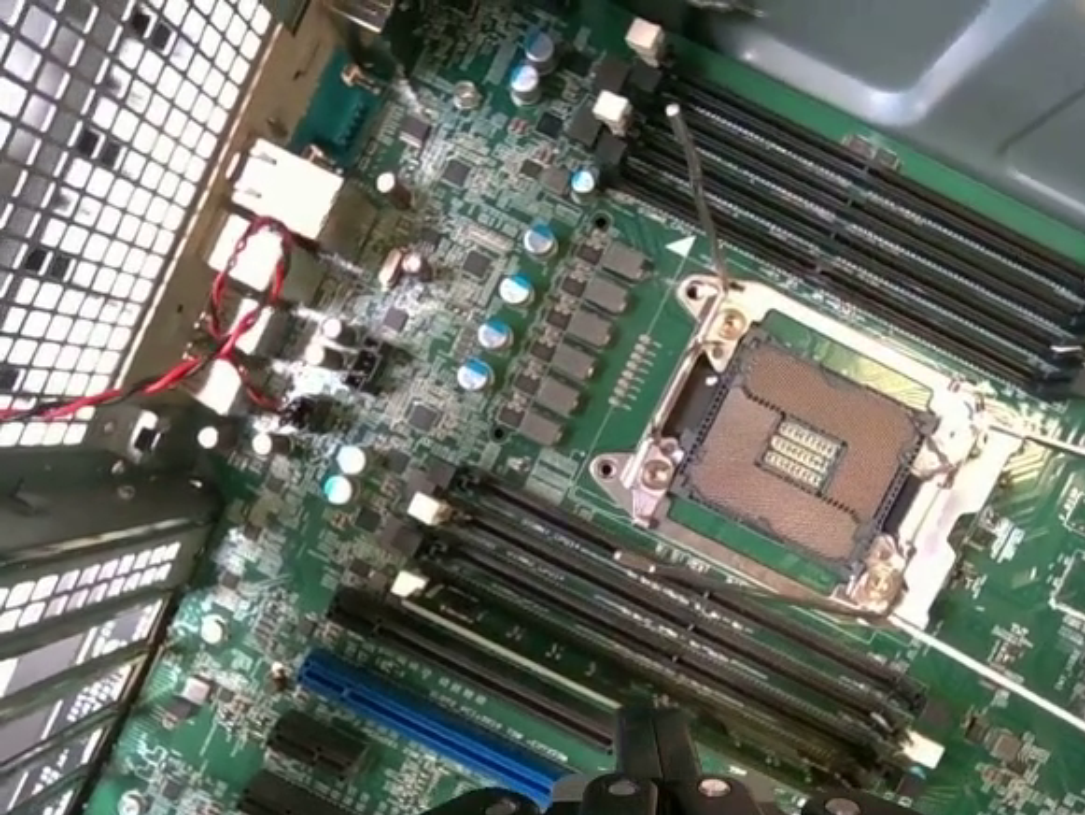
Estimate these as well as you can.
I'm wondering whether the processor socket at x=803, y=453 is less wide than 30 mm. Answer yes or no.
no
How far is the motherboard from me, looking through this camera? (Unit: millimeters) A rough figure will do.
roughly 208 mm
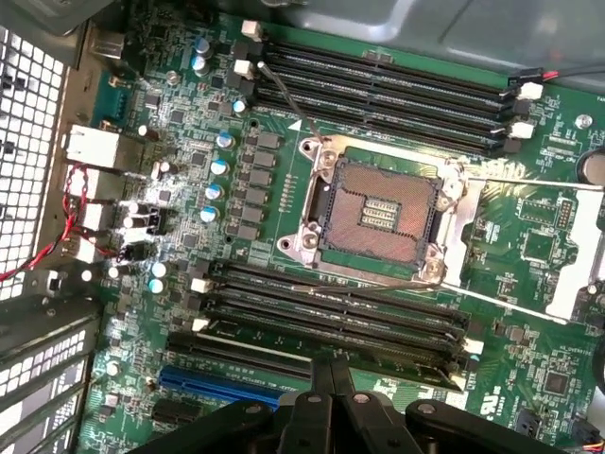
I'm wondering whether the CPU socket at x=369, y=210 is less wide than 200 mm. Answer yes or no.
yes
How far is the CPU socket at x=369, y=210 from me, looking through this camera? (Unit: millimeters) A rough figure will do.
roughly 209 mm
